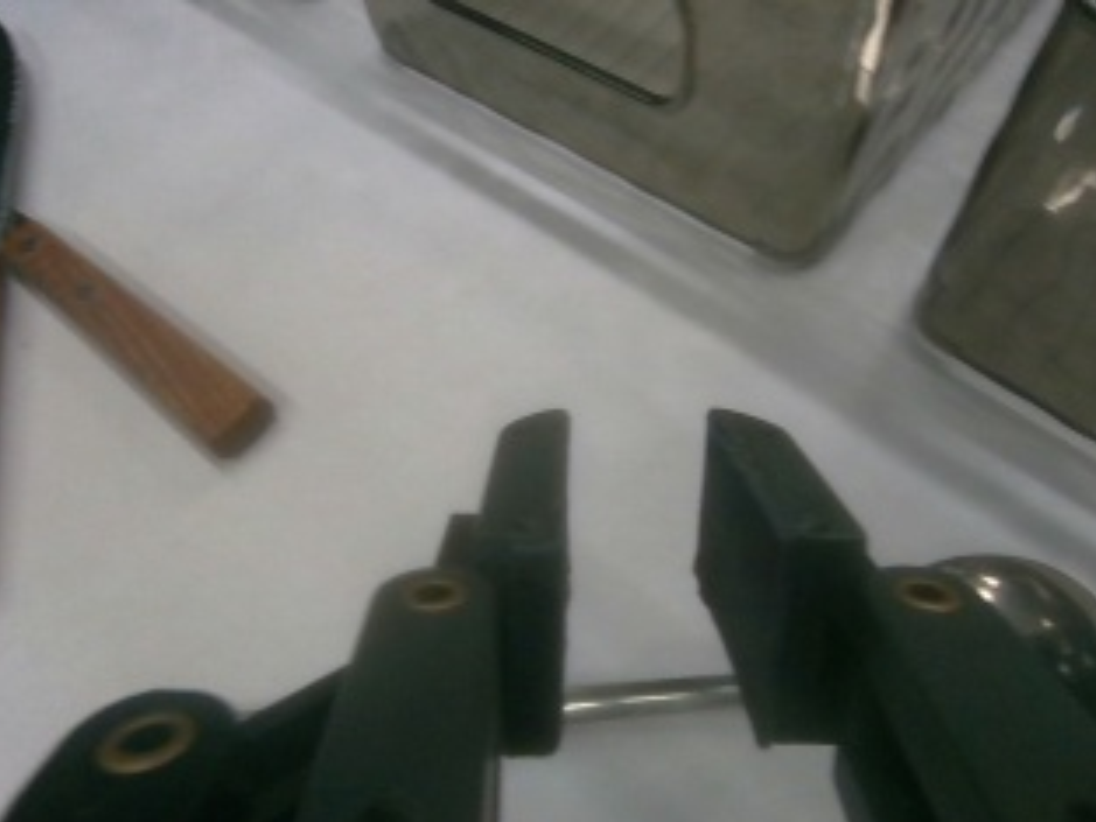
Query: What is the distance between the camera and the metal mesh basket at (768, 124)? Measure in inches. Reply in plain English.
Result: Somewhere near 5.7 inches.
